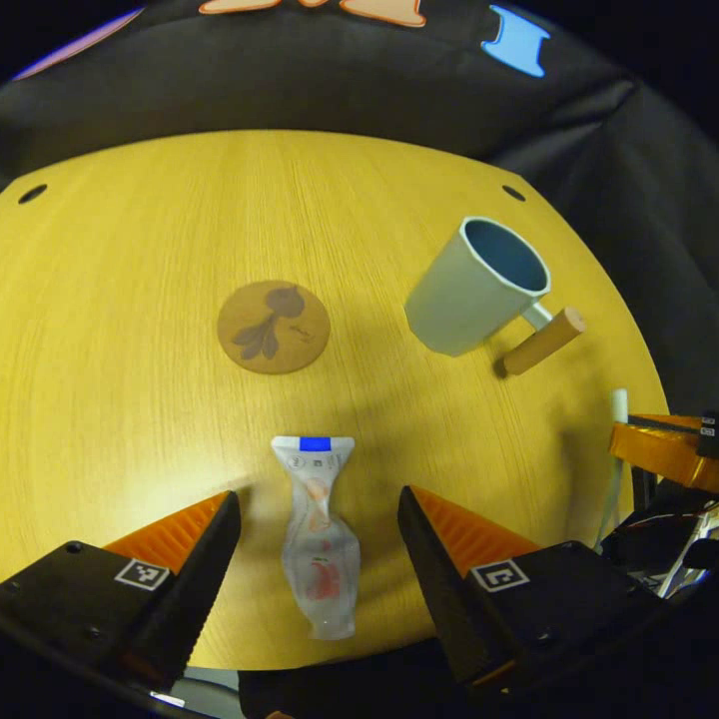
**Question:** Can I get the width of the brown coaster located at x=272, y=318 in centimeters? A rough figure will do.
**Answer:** 9 cm

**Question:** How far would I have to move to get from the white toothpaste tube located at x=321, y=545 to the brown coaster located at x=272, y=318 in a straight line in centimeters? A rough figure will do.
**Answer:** 18 cm

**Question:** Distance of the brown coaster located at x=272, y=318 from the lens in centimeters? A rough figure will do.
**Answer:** 24 cm

